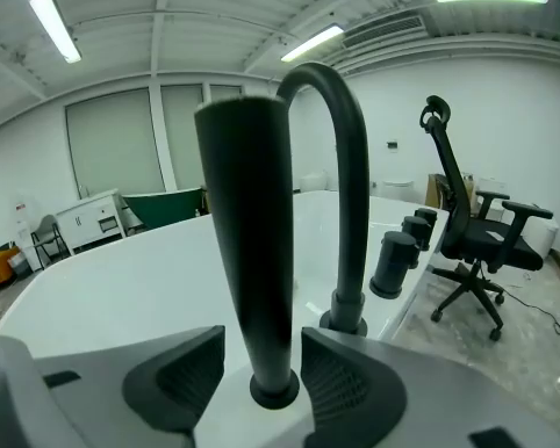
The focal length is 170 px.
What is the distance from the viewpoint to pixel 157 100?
235.2 centimetres

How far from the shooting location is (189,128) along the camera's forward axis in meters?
2.91

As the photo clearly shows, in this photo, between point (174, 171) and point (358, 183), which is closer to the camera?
point (358, 183)

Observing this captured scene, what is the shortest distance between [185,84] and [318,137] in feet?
10.02

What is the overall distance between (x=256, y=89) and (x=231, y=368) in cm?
445.8

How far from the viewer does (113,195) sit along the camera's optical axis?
1.95 m

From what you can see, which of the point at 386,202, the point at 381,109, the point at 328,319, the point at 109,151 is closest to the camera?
the point at 328,319

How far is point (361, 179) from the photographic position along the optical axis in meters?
0.12

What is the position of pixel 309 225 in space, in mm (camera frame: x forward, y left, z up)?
(1020, -173, -9)

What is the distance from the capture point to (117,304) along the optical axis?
496 mm

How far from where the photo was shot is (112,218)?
1929 millimetres

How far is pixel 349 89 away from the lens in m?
0.11

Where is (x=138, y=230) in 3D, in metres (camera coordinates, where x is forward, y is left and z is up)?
(2.473, 2.429, -0.068)

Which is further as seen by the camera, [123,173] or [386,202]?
[123,173]

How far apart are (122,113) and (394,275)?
401.5cm

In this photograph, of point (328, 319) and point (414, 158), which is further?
point (414, 158)

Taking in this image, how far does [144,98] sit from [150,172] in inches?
55.28

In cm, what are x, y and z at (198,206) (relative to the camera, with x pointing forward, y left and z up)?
(274.9, 136.8, 32.1)

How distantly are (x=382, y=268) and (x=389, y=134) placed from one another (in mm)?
3538

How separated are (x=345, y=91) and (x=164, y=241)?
74.7cm

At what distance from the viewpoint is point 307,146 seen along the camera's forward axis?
4362 mm

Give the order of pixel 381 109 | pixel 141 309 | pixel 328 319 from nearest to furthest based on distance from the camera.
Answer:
pixel 328 319, pixel 141 309, pixel 381 109

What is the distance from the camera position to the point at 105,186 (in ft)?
7.30
